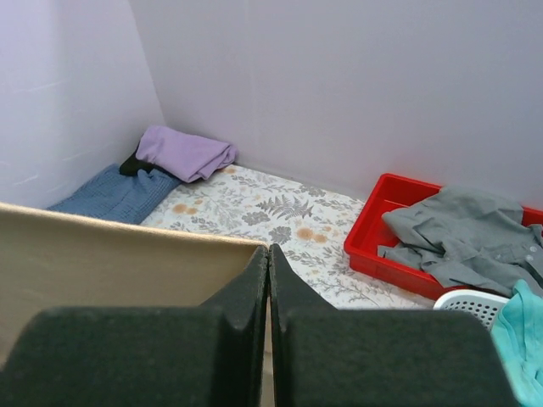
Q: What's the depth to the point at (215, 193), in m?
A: approx. 0.960 m
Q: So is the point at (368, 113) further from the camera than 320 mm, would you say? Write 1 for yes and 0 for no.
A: 1
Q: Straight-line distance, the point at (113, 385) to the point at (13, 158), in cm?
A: approx. 97.7 cm
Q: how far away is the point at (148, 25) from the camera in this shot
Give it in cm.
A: approx. 95.4 cm
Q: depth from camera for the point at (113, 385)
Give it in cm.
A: approx. 3.0 cm
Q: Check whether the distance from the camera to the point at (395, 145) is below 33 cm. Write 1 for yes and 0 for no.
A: 0
